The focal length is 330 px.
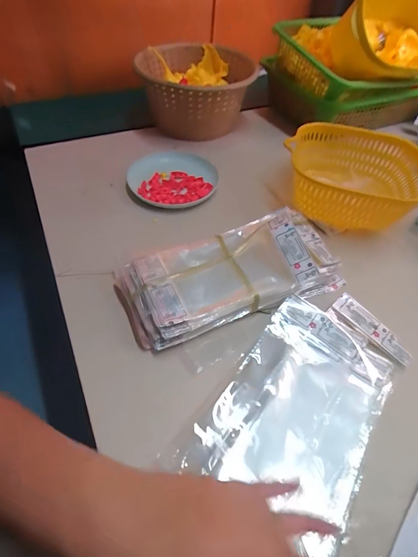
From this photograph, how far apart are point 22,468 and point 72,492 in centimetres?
4.7

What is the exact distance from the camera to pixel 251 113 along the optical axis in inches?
28.67

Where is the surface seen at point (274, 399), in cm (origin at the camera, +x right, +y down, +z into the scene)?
(6.6, 12.0, 33.1)

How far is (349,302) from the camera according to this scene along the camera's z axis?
39.3cm

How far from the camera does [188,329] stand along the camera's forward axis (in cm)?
34.9

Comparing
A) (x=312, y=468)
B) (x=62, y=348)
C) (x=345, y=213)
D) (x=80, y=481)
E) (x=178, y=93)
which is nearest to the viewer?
(x=80, y=481)

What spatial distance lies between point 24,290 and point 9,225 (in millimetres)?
342

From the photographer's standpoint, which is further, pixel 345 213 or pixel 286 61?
pixel 286 61

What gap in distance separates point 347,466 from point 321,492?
0.034 meters

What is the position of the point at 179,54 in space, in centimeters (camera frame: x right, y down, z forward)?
(-5.7, -43.8, 62.7)

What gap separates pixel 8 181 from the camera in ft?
3.544

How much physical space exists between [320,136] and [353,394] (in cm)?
41.0

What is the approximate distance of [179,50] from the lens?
0.623 m

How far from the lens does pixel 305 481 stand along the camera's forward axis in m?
0.290

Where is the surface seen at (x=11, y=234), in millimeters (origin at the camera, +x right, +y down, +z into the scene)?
(-765, -171, 1264)

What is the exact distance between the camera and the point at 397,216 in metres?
0.449

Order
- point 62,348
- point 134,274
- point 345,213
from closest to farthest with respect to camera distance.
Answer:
point 134,274 < point 345,213 < point 62,348

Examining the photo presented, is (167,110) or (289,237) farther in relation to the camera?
(167,110)

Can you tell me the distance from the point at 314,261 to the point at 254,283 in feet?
0.253

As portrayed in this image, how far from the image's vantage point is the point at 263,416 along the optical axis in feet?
1.052

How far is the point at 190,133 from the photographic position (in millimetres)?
610

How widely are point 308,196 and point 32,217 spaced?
1.086m

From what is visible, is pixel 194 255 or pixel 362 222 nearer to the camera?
pixel 194 255
